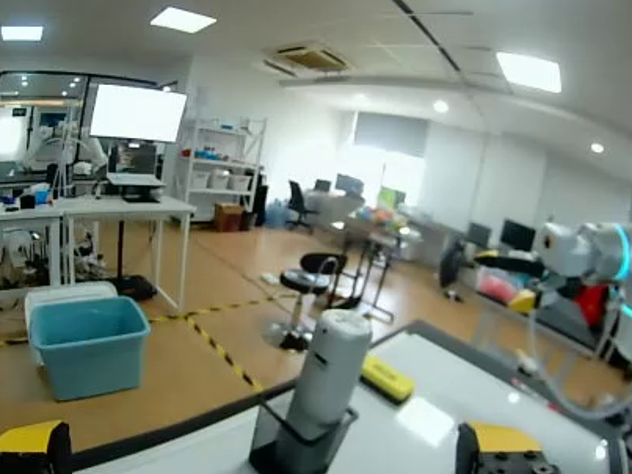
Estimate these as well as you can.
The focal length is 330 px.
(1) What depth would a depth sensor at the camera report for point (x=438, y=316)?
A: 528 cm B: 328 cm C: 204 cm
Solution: B: 328 cm
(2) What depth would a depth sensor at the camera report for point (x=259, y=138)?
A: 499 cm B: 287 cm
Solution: A: 499 cm
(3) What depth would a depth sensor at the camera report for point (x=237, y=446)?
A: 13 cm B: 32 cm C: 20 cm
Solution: B: 32 cm
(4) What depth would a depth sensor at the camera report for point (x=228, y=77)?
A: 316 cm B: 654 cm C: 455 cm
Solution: C: 455 cm
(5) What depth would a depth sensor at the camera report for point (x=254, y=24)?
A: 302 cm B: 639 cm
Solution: A: 302 cm
